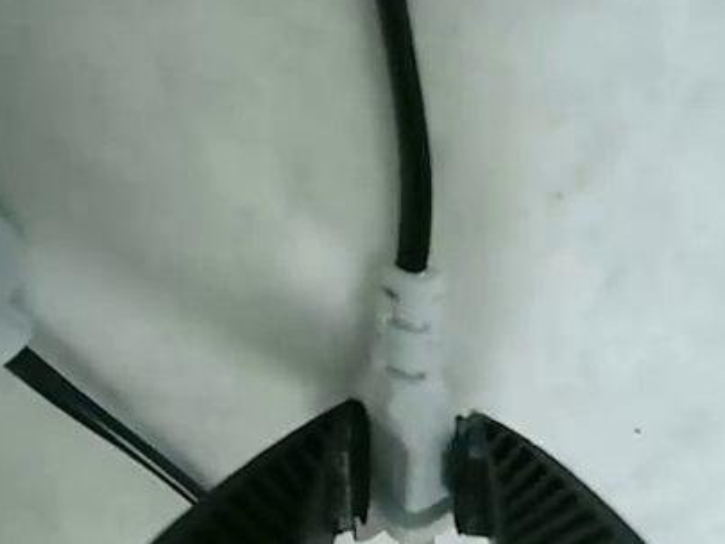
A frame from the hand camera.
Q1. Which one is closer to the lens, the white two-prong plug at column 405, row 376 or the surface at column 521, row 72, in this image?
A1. surface at column 521, row 72

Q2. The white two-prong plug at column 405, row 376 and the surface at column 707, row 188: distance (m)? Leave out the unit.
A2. 0.049

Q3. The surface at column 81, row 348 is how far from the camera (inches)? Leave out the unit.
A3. 5.1

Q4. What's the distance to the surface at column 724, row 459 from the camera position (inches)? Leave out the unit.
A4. 4.9

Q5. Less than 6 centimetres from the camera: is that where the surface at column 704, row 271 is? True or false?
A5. false

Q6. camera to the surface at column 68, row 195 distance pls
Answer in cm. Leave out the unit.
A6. 11.3

